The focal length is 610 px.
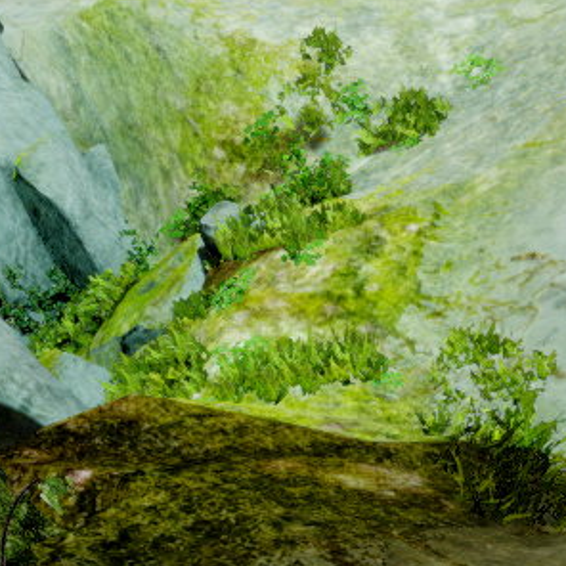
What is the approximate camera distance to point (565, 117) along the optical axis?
784 cm

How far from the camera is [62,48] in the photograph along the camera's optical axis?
1226 centimetres

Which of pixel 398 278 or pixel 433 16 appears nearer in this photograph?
pixel 398 278

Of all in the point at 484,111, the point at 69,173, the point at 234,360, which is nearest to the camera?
the point at 234,360

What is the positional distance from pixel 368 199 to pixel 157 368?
3.80 metres

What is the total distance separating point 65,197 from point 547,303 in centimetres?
843

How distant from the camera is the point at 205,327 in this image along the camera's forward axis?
276 inches

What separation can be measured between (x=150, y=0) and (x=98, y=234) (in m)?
4.47

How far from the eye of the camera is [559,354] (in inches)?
199

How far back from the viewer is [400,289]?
258 inches

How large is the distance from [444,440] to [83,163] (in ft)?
32.0

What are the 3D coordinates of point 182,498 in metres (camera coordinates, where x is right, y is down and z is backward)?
(-0.43, 0.92, -2.47)

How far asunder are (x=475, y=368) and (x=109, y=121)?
919 cm

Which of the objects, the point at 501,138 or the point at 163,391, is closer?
the point at 163,391

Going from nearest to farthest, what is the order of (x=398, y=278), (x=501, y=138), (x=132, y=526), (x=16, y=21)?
(x=132, y=526), (x=398, y=278), (x=501, y=138), (x=16, y=21)

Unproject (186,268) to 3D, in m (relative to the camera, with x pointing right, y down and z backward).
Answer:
(-1.36, -0.14, -8.56)

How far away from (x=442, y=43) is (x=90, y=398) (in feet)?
27.8

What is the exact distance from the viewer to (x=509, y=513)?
3394mm

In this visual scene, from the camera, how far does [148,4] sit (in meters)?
12.3

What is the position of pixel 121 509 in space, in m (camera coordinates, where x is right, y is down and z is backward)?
(-0.65, 0.91, -2.29)

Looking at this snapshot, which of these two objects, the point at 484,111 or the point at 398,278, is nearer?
the point at 398,278

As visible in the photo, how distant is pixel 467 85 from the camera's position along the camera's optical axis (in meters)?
10.4

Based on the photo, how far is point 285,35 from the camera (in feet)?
39.8
